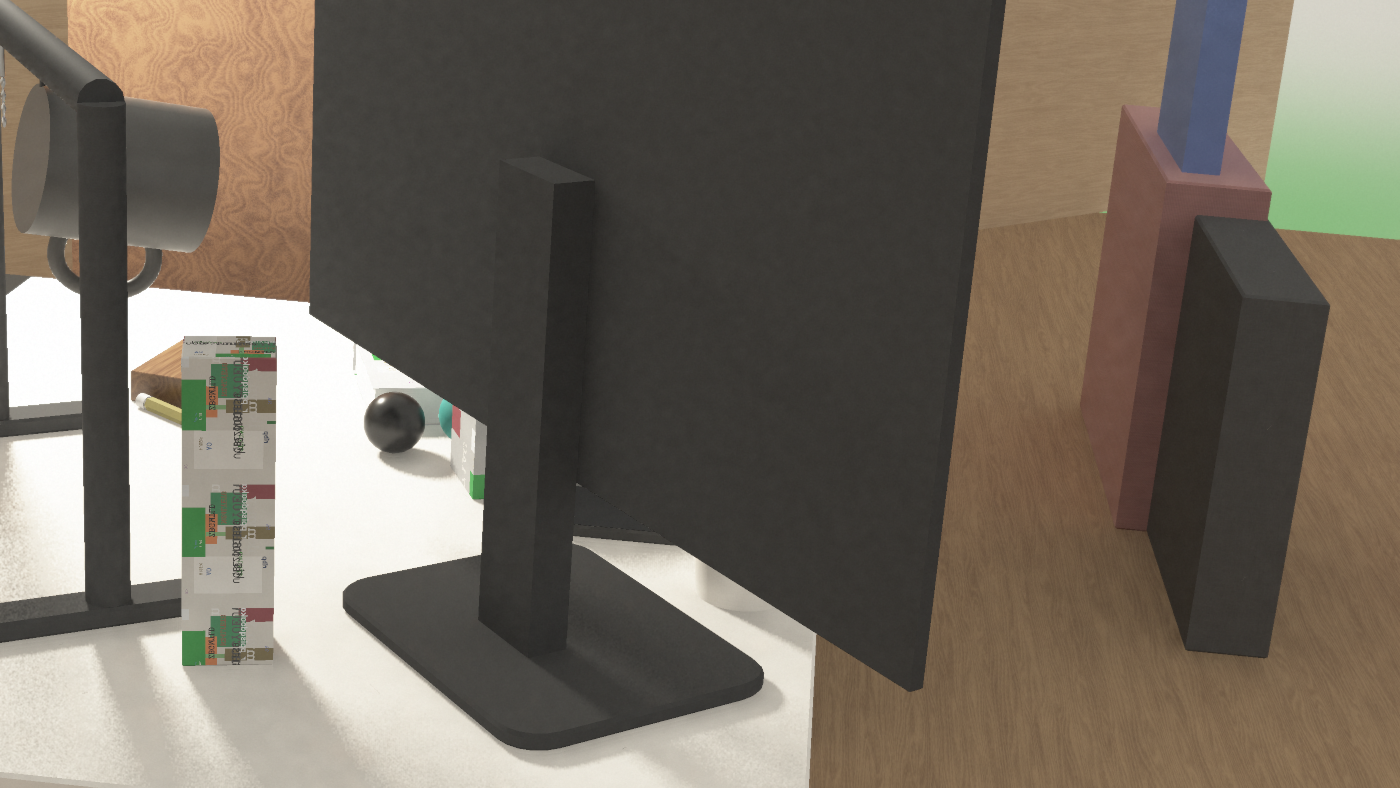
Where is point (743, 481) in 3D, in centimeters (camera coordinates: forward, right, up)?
(106.0, 2.1, -4.3)

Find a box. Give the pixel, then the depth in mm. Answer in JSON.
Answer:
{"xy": [228, 499], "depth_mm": 1157}

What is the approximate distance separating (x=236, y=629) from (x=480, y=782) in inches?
7.19

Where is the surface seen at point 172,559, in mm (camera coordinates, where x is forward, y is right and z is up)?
(1316, -320, -100)

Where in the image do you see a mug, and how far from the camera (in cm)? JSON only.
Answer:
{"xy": [155, 179], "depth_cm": 126.0}

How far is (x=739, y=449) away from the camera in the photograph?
1.059 m

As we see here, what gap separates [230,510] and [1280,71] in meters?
5.550

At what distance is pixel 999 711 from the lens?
304.9 cm

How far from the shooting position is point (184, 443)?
1142 mm

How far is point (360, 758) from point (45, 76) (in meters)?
0.414

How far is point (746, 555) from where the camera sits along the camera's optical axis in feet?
3.497

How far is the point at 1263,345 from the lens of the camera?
3.123m

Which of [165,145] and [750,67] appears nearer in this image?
[750,67]

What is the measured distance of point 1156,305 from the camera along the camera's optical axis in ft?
11.820

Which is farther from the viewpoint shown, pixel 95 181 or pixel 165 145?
pixel 165 145

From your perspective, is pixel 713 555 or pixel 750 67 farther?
pixel 713 555

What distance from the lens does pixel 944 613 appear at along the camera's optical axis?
10.989ft

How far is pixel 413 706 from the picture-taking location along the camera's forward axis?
3.809ft

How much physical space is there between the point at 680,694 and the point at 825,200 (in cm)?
32.5
